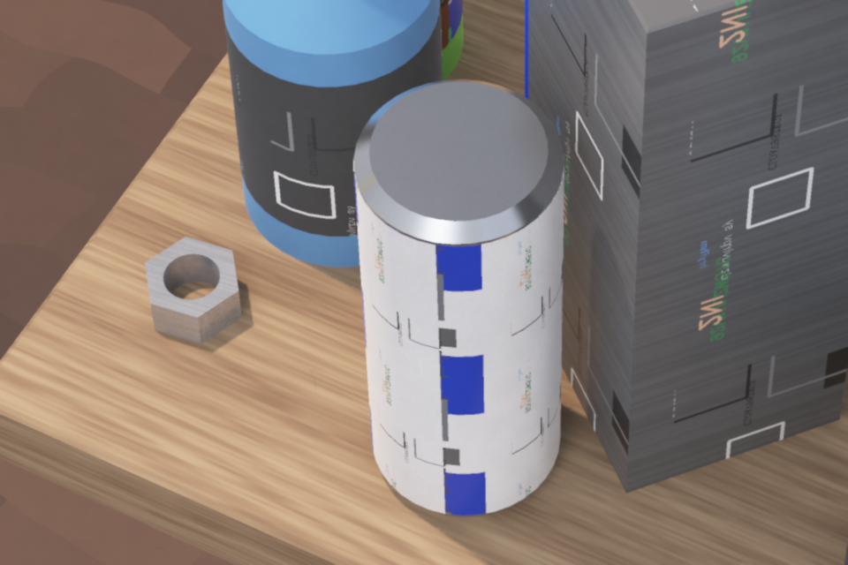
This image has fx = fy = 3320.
<question>What's the spatial distance between the can at [462, 293] and the nut at [191, 268]?
[a] 74 millimetres
[b] 35 millimetres
[c] 329 millimetres
[d] 156 millimetres</question>
<answer>[d] 156 millimetres</answer>
<question>Is the spot at pixel [635, 151] out past 1000 millimetres from the camera?
[a] No
[b] Yes</question>
<answer>[a] No</answer>
<question>What distance is the can at [462, 293] from the camera at?
[a] 2451 millimetres
[b] 1198 millimetres
[c] 1714 millimetres
[d] 838 millimetres</question>
<answer>[d] 838 millimetres</answer>
<question>Depth reading at the spot at pixel [624, 274]?
[a] 858 millimetres
[b] 1674 millimetres
[c] 440 millimetres
[d] 3267 millimetres</question>
<answer>[a] 858 millimetres</answer>
<question>How far from the camera would you say the nut at [191, 268] is?
[a] 973 millimetres
[b] 1872 millimetres
[c] 3600 millimetres</question>
<answer>[a] 973 millimetres</answer>
<question>For the spot at pixel [748, 119] and the spot at pixel [215, 29], whose distance to the camera is larger?
[a] the spot at pixel [215, 29]
[b] the spot at pixel [748, 119]</question>
<answer>[a] the spot at pixel [215, 29]</answer>
<question>What depth does the camera see the spot at pixel [210, 39] at?
[a] 1977 millimetres
[b] 1073 millimetres
[c] 316 millimetres
[d] 582 millimetres</question>
<answer>[a] 1977 millimetres</answer>
<question>If I drew a straight line from the spot at pixel [210, 39] to the spot at pixel [106, 133], how long would it be?
[a] 38 millimetres
[b] 92 millimetres
[c] 59 millimetres
[d] 143 millimetres</question>
<answer>[b] 92 millimetres</answer>
